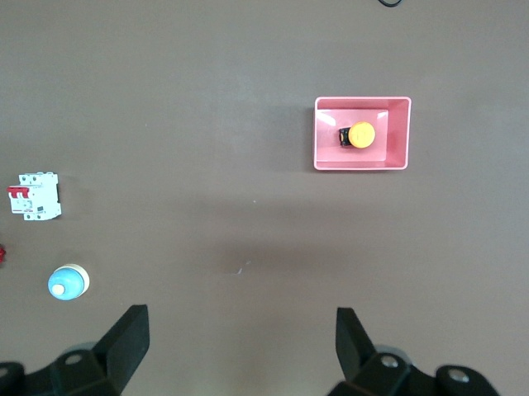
How wide must the gripper open to fit around the yellow button at x=360, y=134, in cm? Round it. Number only.
Answer:
4
Tell me the distance from the viewpoint to the yellow button at x=360, y=134. (Unit: cm) Round it. Number only.
Answer:
47
distance from camera to the pink tray at x=386, y=113, in cm? Round it. Number only.
Answer:
55
